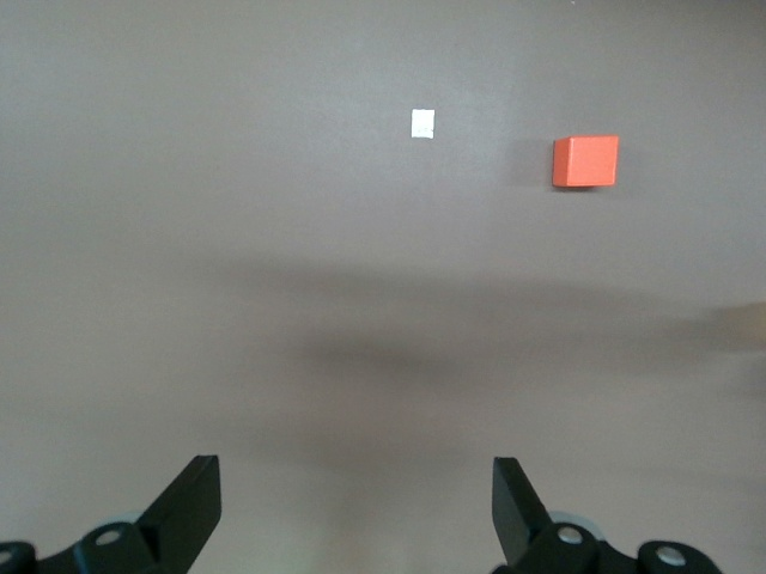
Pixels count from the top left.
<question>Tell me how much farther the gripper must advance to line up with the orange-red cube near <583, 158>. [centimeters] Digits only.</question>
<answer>31.9</answer>
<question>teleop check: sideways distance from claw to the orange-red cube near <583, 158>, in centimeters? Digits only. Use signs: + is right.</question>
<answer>20.9</answer>
